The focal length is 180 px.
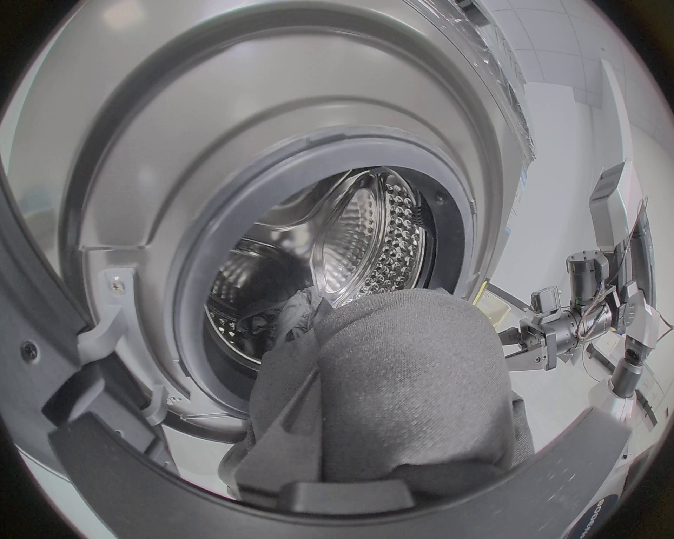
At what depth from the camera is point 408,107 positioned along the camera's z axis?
87mm

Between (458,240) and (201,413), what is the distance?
33.4 cm

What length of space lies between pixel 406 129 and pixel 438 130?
0.121 feet

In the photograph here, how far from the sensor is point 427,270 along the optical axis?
259mm

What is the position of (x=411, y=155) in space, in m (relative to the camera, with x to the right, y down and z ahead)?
(0.047, -0.070, 0.097)

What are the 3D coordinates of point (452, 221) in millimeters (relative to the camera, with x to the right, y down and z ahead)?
(125, -51, 171)

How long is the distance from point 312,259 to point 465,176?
33.9cm

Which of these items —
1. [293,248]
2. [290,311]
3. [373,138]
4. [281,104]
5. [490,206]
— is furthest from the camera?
[293,248]

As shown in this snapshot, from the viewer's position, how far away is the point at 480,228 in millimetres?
192

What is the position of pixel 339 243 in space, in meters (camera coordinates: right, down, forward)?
(0.009, -0.065, 0.462)

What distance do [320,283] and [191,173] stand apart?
16.67 inches

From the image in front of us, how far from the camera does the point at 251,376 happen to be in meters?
0.190

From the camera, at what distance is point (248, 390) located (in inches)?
6.42

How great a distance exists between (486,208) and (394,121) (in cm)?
17.5

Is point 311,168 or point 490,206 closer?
point 311,168

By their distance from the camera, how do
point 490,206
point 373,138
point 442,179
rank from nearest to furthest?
1. point 373,138
2. point 442,179
3. point 490,206

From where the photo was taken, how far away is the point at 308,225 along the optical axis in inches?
15.28

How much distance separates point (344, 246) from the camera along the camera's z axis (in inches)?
18.80

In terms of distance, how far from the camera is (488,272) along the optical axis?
0.846ft

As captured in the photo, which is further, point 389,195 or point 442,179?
point 389,195

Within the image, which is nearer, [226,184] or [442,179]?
[226,184]

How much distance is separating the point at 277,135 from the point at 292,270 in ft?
1.186

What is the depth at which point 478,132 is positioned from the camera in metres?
0.116
